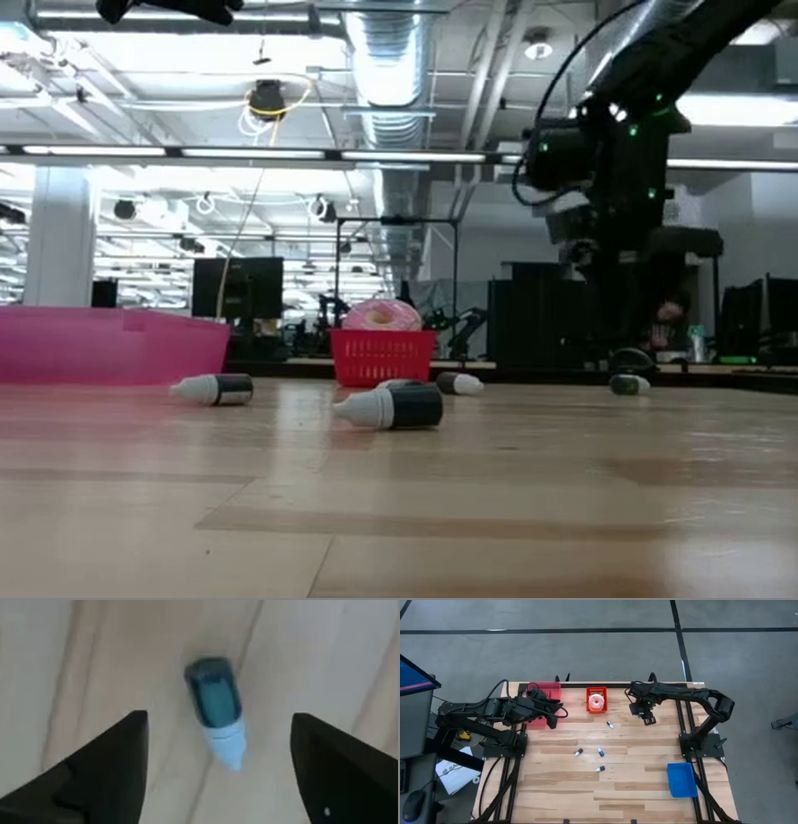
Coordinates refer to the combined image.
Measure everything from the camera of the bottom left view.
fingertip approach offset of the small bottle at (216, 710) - 4.1 cm
